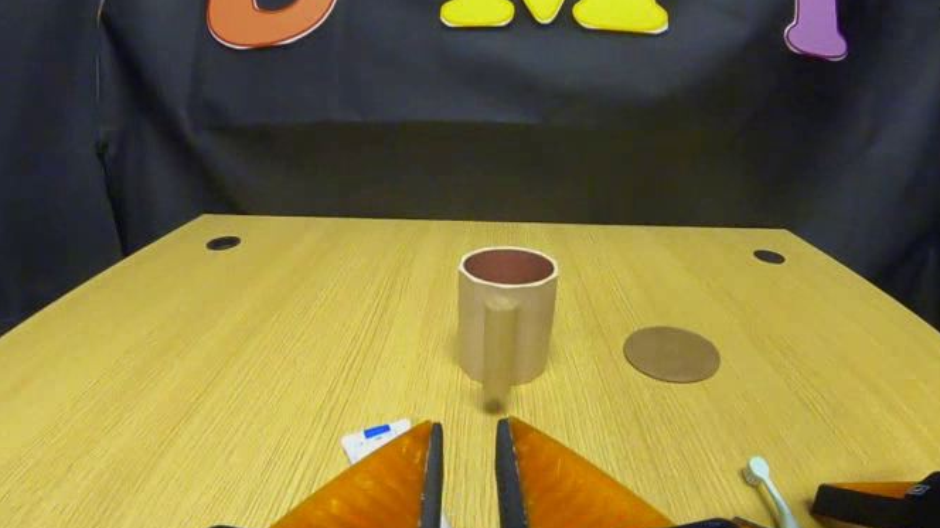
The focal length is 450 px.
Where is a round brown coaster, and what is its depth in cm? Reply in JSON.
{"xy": [673, 354], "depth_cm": 33.9}
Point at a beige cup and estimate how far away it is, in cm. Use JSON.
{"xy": [508, 272], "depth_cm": 34.4}
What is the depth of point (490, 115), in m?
0.634
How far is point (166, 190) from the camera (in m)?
0.702
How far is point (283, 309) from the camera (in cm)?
40.9
